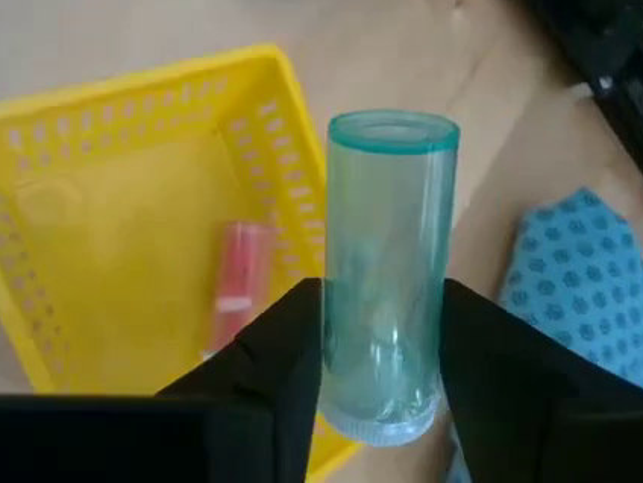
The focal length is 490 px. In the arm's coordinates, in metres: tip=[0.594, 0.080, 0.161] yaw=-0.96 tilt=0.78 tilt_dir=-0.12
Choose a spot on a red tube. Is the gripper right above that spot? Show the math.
Red tube: pixel (240, 284)
Going straight down, the gripper lands at: (182, 308)
Gap right in the picture ≈ 0.015 m
Gap up in the picture ≈ 0.010 m
Picture right, in the arm's axes = (cos(yaw), sin(yaw)) = (cos(-0.96), sin(-0.96)) = (0.574, -0.819)
Picture up, in the arm's axes = (-sin(yaw), cos(yaw)) = (0.819, 0.574)
Move = gap right × picture right + gap up × picture up = 0.015 × (0.574, -0.819) + 0.010 × (0.819, 0.574) = (0.017, -0.007) m
Target = tip + move = (0.594, 0.080) + (0.017, -0.007) = (0.611, 0.073) m
Distance to move = √(0.017² + (-0.007)²) = 0.018 m
Lined up (within 0.02 m)? 0.018 < 0.02, so yes
